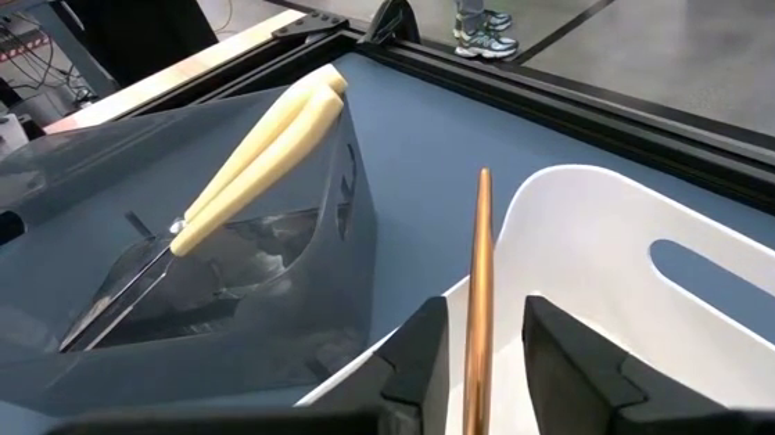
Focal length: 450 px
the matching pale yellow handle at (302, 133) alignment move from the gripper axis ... Left: 7.5 centimeters, up: 3.2 centimeters.
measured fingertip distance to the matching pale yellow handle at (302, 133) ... 14.1 centimeters.
